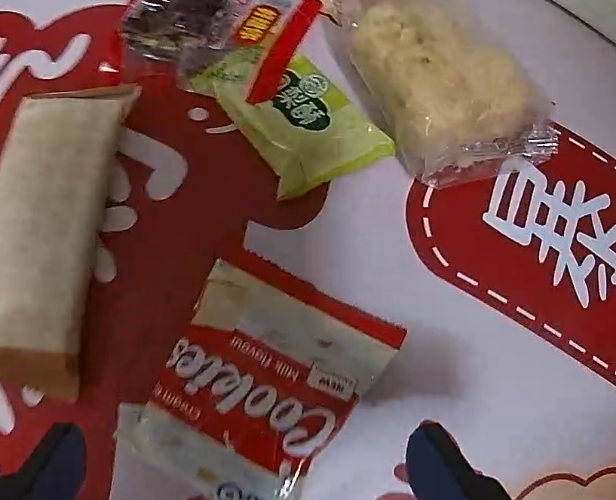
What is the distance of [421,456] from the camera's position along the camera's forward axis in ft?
0.342

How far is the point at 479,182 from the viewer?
17.4cm

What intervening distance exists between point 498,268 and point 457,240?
1.9cm

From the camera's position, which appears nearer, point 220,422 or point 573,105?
point 220,422

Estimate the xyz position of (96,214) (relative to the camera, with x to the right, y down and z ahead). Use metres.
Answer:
(-0.080, -0.015, 0.164)

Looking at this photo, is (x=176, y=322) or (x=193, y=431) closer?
(x=193, y=431)

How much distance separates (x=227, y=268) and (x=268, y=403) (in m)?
0.050

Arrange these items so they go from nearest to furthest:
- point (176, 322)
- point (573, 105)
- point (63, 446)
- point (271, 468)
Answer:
point (63, 446)
point (271, 468)
point (176, 322)
point (573, 105)

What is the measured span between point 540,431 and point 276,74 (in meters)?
0.164

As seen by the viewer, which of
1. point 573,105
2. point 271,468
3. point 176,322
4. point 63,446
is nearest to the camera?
point 63,446

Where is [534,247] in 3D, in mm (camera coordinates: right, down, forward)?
(89, -3, 167)

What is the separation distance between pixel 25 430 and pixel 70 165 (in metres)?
0.107

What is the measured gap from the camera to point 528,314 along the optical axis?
15.9cm

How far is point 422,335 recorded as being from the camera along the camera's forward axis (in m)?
0.157

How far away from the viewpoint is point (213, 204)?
172mm

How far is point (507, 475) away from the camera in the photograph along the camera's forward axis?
0.141m

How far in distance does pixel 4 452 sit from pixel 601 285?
0.820ft

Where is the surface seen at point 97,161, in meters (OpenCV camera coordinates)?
(-0.081, -0.037, 0.167)

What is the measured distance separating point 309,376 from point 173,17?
156 millimetres

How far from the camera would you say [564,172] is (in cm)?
17.7

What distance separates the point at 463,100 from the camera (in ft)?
0.489

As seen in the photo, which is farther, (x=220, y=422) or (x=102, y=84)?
(x=102, y=84)

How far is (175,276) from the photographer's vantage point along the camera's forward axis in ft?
0.536
